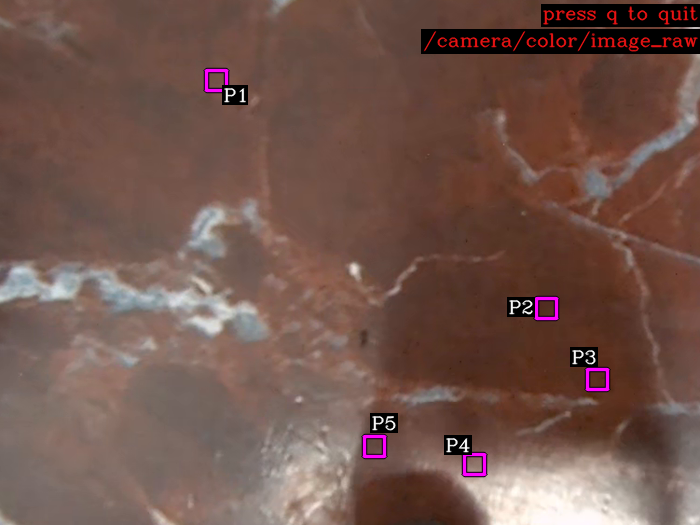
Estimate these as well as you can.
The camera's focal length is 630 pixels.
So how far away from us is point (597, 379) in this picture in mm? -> 91 mm
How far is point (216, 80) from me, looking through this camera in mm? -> 94 mm
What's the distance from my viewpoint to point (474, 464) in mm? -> 100 mm
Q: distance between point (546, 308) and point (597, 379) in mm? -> 14 mm
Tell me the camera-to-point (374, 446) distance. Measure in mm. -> 103 mm
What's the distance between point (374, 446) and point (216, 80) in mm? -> 56 mm
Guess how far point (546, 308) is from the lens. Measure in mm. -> 90 mm
